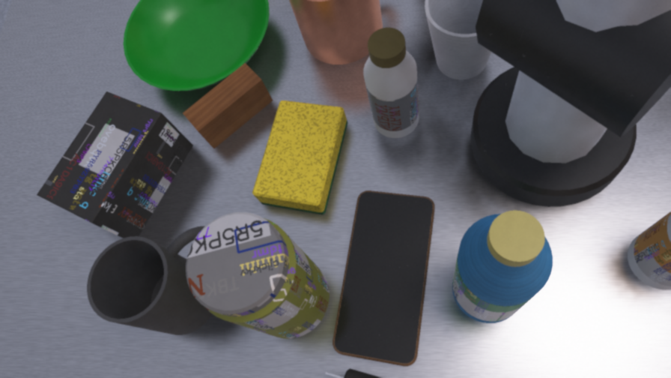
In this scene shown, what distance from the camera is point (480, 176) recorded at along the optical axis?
47.2 centimetres

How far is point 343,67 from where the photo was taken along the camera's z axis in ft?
1.78

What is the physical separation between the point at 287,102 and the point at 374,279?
19.5 cm

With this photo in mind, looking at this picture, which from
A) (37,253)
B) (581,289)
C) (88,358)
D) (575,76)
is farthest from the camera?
(37,253)

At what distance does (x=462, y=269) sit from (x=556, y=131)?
137 mm

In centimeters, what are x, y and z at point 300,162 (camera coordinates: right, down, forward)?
(-3.3, -2.5, 47.8)

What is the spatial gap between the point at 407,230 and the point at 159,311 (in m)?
0.22

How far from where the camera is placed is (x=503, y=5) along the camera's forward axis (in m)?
0.30

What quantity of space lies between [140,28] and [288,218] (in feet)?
0.96

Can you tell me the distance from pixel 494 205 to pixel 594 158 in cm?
9.1

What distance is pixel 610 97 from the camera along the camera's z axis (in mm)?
287

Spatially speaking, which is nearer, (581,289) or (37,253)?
(581,289)

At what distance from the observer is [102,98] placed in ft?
1.62

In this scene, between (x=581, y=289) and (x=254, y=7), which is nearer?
(x=581, y=289)

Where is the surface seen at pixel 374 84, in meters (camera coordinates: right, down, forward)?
(0.033, -0.088, 0.425)

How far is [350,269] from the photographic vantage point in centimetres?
45.3

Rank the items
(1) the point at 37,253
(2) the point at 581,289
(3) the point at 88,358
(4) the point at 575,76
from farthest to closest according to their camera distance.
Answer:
(1) the point at 37,253 > (3) the point at 88,358 > (2) the point at 581,289 > (4) the point at 575,76

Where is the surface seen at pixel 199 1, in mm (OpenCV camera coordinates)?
(-163, -224, 601)

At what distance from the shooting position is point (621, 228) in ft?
1.42

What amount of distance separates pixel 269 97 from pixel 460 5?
21.4cm

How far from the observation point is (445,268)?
0.45m

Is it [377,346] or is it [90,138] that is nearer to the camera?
[377,346]

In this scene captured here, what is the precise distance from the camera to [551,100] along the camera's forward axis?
0.35m
